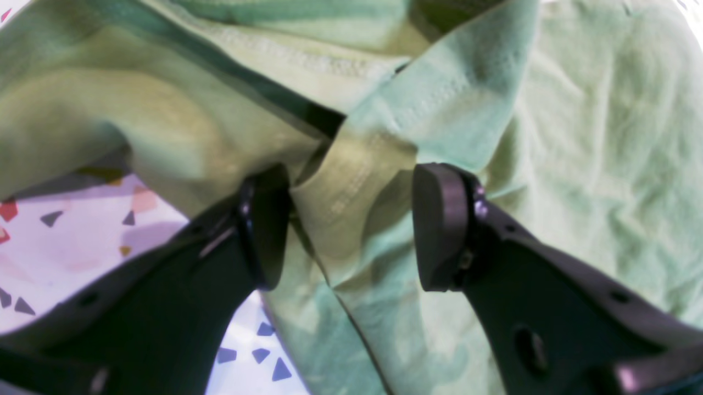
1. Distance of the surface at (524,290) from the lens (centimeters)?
roughly 6.8 centimeters
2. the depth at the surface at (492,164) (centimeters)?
roughly 13.4 centimeters
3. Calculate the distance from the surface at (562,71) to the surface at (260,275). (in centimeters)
roughly 17.3 centimeters
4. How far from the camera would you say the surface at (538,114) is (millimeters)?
roughly 148 millimeters
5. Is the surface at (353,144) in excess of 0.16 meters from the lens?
nope
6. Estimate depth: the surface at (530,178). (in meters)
roughly 0.138 meters
